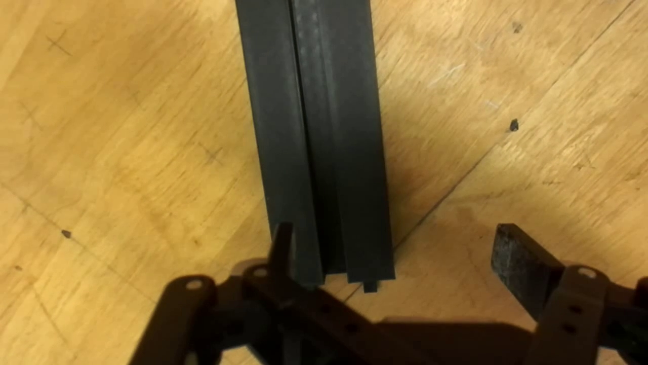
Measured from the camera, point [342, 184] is 18.8 cm away.
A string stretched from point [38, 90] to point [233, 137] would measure 11.1 cm.
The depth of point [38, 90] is 20.4 cm.
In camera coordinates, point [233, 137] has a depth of 20.0 cm.
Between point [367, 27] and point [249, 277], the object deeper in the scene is point [367, 27].
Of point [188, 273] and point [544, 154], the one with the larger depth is point [188, 273].
